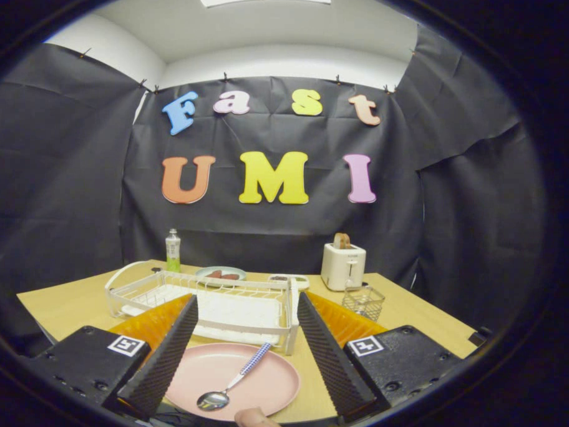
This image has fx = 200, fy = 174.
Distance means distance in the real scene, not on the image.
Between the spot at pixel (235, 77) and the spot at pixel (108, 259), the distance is 155.4cm.
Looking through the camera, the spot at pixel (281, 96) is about 105.1cm away.
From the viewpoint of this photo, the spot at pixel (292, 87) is 106.4cm away.
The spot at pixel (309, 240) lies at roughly 97.4cm from the camera.
